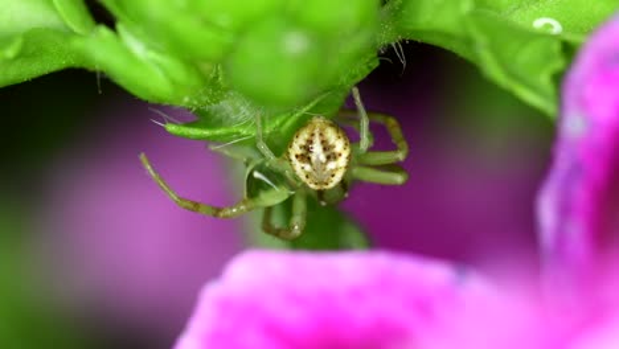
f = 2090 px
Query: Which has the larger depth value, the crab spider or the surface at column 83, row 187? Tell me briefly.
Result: The surface at column 83, row 187 is more distant.
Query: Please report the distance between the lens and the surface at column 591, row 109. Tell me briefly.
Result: That's 7.7 cm.
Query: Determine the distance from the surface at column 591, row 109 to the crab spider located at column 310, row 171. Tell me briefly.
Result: Around 3.0 cm.
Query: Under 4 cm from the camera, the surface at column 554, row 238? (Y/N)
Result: N
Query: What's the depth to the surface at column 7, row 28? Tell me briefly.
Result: It's about 8.9 cm away.
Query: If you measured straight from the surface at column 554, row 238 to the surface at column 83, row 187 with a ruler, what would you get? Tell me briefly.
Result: My estimate is 5.8 cm.
